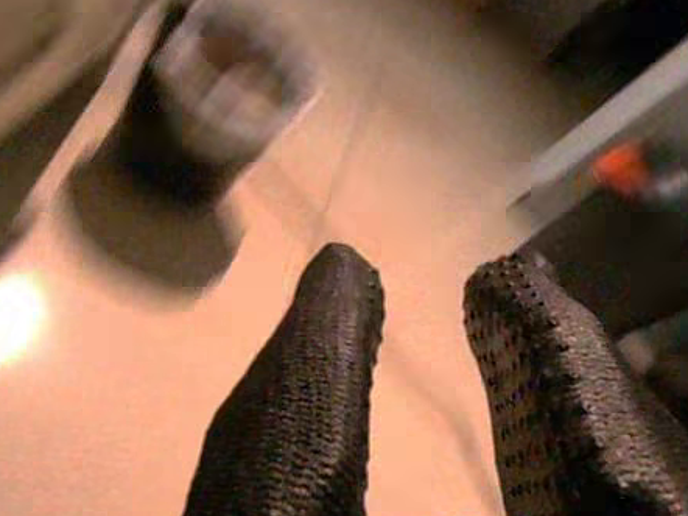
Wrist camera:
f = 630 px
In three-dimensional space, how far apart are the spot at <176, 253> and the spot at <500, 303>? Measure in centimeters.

Just about 88.5 cm.

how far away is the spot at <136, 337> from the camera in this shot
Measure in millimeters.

The spot at <136, 337> sits about 841 mm away.

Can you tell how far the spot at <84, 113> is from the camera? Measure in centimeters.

It's 94.0 cm away.

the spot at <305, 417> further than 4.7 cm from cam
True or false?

true

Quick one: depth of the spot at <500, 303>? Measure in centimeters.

Maybe 8.5 cm.

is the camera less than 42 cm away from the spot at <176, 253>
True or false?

false

